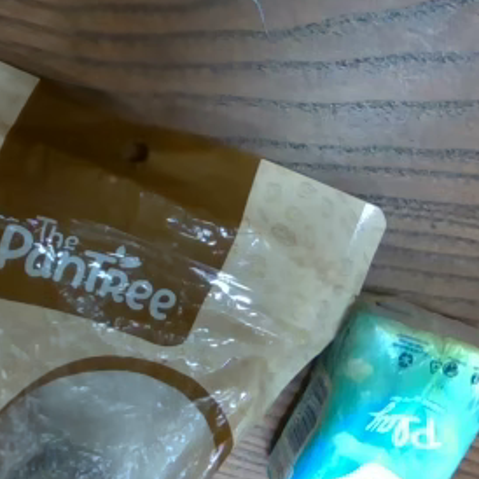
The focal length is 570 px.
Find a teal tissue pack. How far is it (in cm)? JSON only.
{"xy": [409, 371], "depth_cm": 17.0}
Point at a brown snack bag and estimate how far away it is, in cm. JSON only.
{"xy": [118, 266], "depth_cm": 16.6}
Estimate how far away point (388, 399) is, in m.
0.173
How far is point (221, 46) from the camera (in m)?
0.167
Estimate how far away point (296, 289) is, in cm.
17.2
